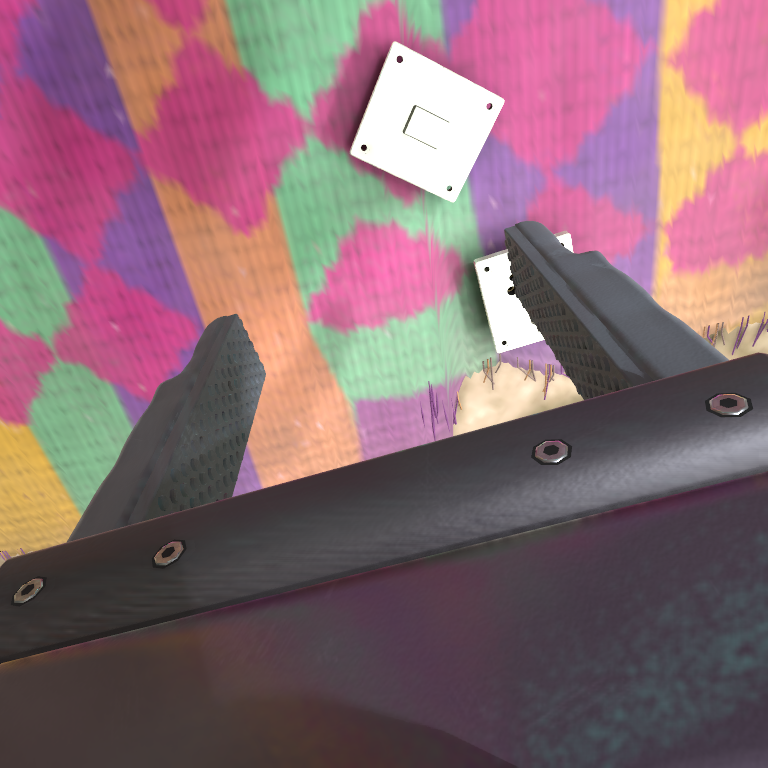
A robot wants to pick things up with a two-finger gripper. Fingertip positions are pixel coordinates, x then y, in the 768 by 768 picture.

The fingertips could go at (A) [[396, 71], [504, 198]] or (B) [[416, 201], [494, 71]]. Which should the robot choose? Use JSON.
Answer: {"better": "B", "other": "finger_hits_object"}

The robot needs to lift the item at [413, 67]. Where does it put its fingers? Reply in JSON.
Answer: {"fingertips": [[348, 86], [490, 157]]}

